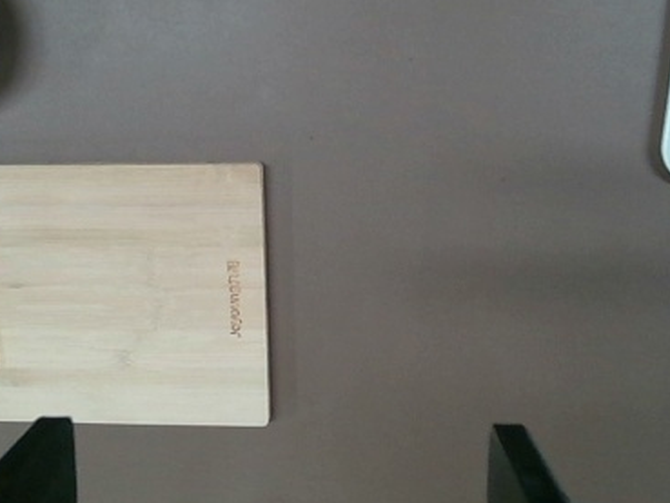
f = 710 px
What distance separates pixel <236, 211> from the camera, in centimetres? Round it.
It's about 60 centimetres away.
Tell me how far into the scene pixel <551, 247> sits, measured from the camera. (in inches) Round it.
24 inches or so.
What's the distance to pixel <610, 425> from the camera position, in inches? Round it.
Around 26 inches.
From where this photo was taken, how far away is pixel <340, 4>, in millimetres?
I'd estimate 568 millimetres.
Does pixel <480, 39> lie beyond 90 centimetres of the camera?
no
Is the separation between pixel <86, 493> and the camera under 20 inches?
no
